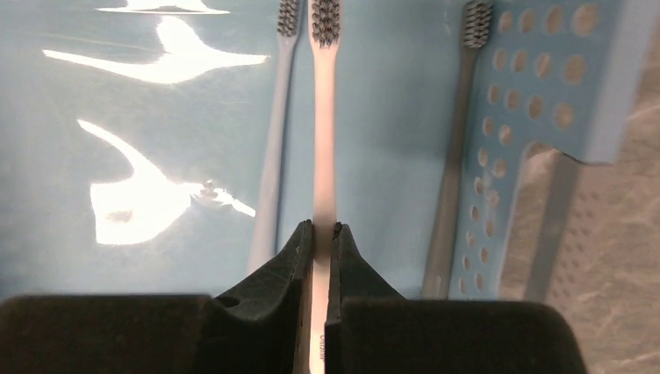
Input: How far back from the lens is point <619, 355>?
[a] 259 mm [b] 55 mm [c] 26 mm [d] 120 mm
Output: a
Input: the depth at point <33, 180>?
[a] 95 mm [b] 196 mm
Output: b
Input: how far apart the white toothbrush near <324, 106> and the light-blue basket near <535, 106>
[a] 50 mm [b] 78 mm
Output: b
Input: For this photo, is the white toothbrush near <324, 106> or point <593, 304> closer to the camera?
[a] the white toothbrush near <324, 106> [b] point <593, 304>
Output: a
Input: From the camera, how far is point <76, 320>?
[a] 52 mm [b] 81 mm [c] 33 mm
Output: c
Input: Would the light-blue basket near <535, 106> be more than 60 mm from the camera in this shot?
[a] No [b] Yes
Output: b
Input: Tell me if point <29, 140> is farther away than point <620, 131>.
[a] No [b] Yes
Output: b
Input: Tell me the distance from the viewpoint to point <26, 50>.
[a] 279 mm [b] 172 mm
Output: b
